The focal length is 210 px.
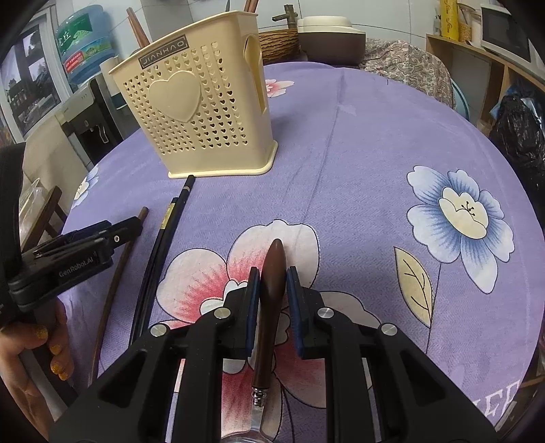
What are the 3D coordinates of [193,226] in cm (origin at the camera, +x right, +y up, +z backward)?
(-7.1, -0.5, -17.9)

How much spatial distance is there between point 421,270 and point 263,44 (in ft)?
2.616

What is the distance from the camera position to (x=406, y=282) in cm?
11.6

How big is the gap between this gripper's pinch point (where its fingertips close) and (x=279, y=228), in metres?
0.045

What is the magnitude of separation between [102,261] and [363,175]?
23.2 centimetres

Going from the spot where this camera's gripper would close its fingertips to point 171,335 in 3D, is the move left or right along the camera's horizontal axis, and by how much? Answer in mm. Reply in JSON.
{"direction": "left", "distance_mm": 39}

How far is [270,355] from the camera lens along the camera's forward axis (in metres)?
0.101

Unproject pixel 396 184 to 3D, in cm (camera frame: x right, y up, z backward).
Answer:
(11.6, 3.3, -17.0)

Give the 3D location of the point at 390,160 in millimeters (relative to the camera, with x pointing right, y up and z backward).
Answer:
(124, 63, -191)

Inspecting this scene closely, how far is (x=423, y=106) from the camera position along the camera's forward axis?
0.869 ft

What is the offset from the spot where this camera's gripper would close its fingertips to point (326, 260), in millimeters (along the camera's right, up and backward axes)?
(36, 9, -10)

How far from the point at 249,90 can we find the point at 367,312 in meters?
0.180

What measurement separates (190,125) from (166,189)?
3.45 inches

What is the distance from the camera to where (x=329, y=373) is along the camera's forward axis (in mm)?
50

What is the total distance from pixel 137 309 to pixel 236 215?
4.62 inches

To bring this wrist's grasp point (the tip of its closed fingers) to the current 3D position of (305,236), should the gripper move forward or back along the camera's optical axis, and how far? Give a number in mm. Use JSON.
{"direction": "forward", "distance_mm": 25}

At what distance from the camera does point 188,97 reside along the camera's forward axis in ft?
0.474

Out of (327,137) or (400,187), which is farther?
(327,137)

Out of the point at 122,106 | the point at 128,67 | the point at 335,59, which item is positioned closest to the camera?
the point at 128,67

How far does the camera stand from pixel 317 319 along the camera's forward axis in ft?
0.241

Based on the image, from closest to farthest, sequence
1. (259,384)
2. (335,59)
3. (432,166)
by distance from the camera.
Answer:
(259,384) → (432,166) → (335,59)

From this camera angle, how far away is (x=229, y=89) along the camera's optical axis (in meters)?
0.137

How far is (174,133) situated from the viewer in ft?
0.595

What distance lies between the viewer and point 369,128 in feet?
0.764

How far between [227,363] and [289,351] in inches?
1.54

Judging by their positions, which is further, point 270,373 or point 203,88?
point 203,88

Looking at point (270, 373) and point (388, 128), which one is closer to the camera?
point (270, 373)
